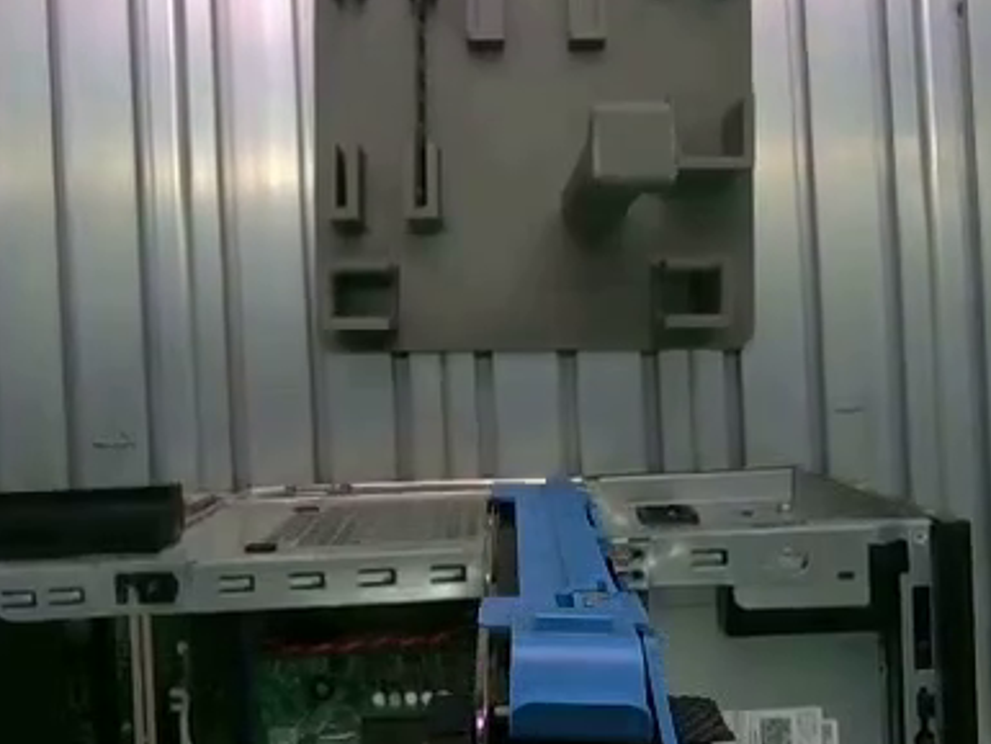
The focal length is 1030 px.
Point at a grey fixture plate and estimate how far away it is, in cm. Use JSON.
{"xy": [536, 119], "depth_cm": 48.5}
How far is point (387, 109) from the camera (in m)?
0.486
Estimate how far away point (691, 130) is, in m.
0.485
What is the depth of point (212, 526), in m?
0.376
